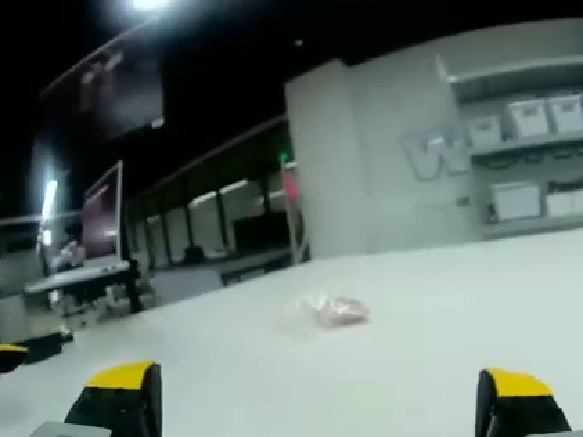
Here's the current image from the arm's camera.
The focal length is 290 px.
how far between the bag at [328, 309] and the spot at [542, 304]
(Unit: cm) about 29.9 centimetres
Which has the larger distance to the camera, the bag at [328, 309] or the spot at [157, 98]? the spot at [157, 98]
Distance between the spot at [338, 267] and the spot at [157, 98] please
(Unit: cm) about 72.8 centimetres
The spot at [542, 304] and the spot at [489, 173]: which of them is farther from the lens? the spot at [489, 173]
